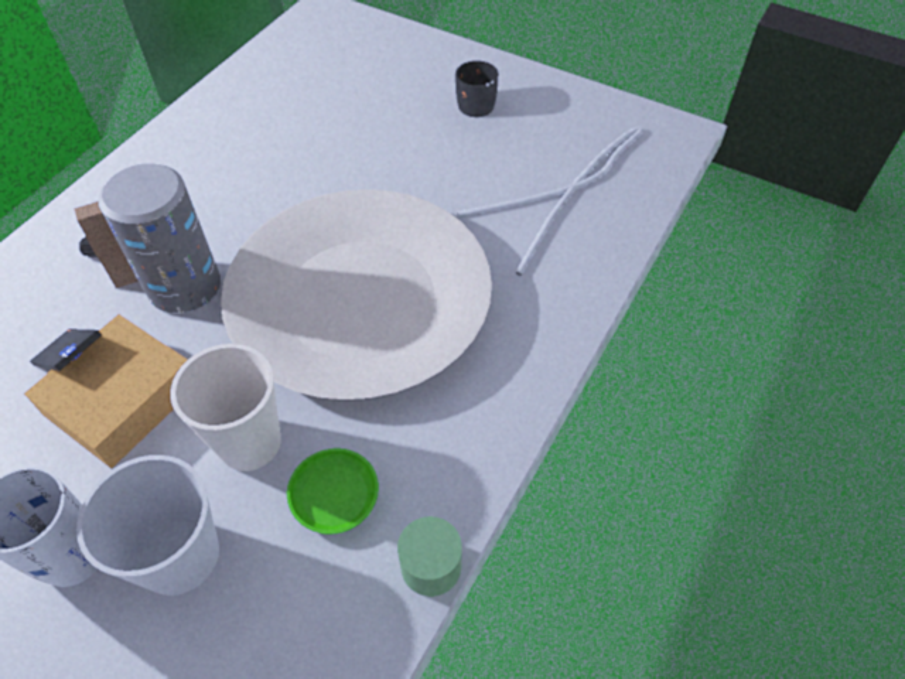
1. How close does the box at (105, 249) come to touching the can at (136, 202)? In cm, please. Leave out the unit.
0.7
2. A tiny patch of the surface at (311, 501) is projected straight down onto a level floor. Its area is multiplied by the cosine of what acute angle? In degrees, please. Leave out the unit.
0
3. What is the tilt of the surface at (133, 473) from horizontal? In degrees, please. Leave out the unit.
80
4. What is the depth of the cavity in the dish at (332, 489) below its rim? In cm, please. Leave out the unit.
1.0
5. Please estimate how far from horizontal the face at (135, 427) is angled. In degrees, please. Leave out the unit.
90
